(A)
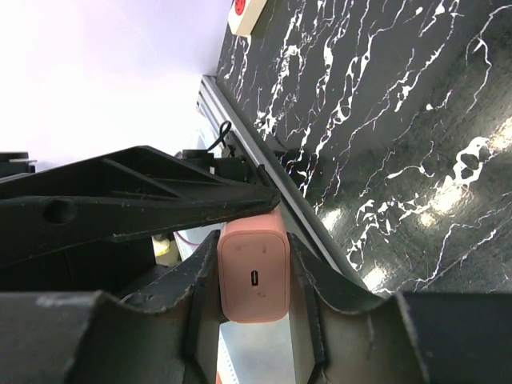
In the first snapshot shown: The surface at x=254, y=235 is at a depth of 11.5 centimeters.
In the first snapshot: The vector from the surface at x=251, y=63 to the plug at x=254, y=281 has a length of 51.5 centimeters.
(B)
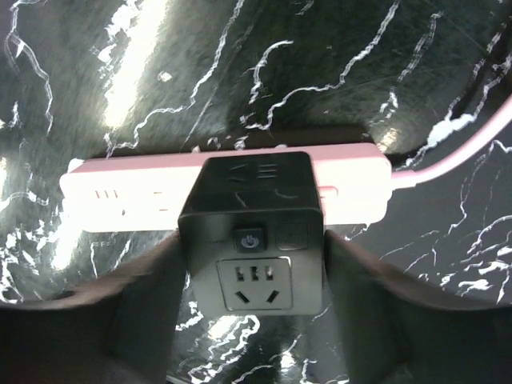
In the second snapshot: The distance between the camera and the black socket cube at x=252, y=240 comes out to 12.5 centimeters.
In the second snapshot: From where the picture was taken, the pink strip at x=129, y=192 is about 19.7 centimeters away.
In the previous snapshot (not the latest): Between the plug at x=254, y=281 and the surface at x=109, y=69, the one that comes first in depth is the plug at x=254, y=281.
